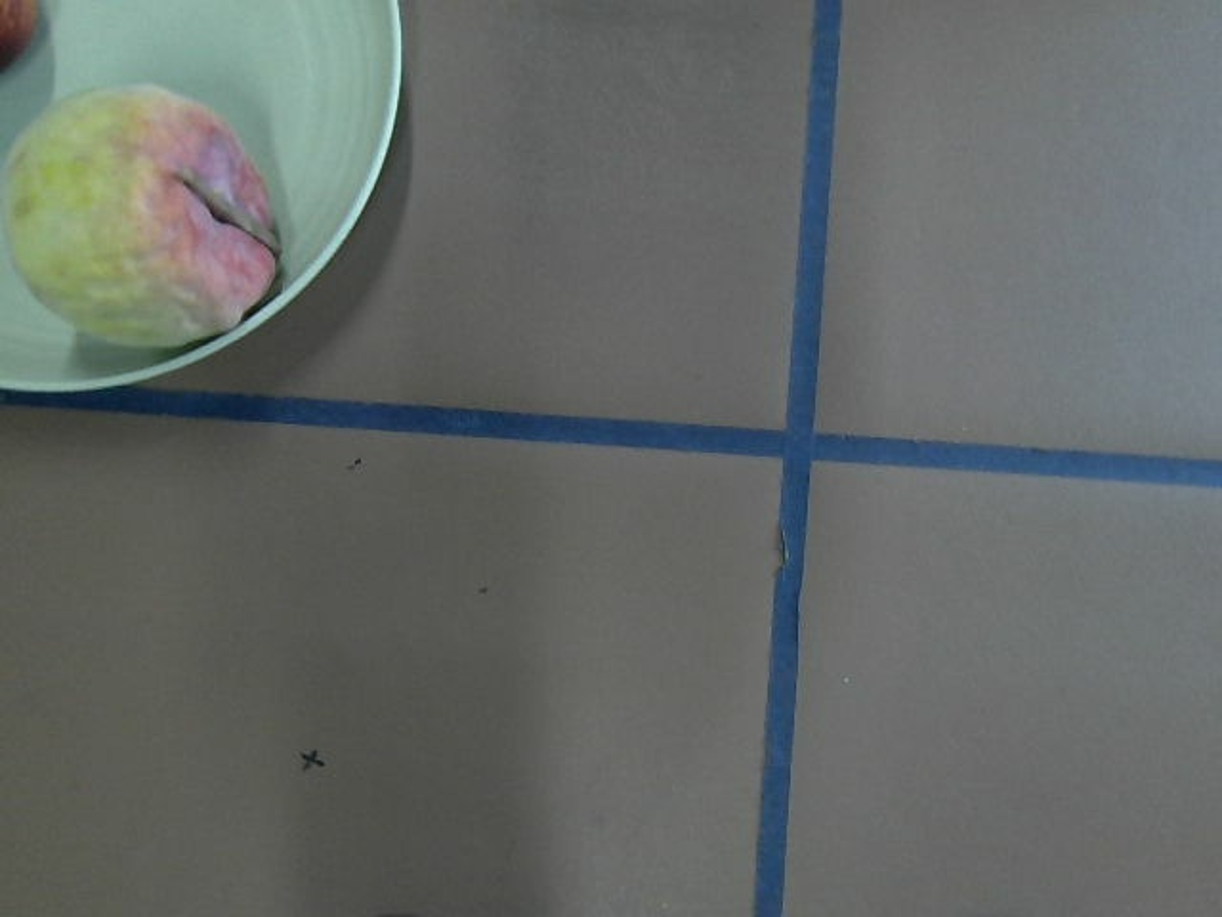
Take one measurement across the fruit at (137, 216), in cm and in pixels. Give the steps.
True size ≈ 7.5 cm
Opposite edges: (110, 88), (165, 344)
Size in the image = √((165 - 110)² + (344 - 88)²) = 262 px
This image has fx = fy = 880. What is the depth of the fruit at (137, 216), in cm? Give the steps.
Distance from the camera = focal length · true size / size in the image = 880 · 7.5 / 262 = 25.2 cm
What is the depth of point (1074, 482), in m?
0.323
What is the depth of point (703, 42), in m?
0.326
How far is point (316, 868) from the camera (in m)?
0.314
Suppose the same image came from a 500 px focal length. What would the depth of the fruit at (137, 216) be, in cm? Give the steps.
Distance from the camera = focal length · true size / size in the image = 500 · 7.5 / 262 = 14.3 cm
